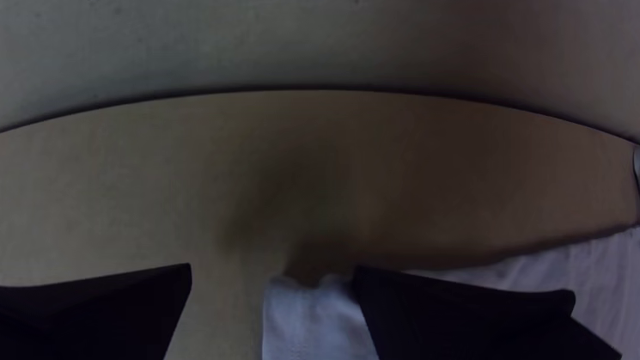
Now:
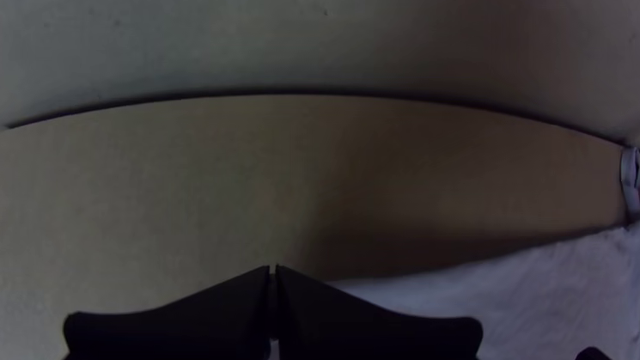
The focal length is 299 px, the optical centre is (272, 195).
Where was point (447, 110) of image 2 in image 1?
[474, 109]
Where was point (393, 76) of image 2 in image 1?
[419, 72]
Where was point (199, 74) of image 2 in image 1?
[208, 69]
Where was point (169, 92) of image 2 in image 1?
[173, 91]
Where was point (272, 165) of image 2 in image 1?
[295, 170]
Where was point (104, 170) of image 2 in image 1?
[99, 178]
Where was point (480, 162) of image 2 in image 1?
[511, 164]
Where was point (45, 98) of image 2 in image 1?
[37, 99]
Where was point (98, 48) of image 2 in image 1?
[94, 40]
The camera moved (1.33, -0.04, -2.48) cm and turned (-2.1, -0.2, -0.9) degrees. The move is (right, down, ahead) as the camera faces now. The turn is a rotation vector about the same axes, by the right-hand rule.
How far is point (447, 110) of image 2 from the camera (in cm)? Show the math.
Match in image 1: (474, 109)
Lens distortion: too large to triangulate
Depth by eye ~ 19.3 cm
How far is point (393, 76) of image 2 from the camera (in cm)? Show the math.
Match in image 1: (419, 72)
Lens distortion: too large to triangulate
Depth by eye ~ 19.4 cm
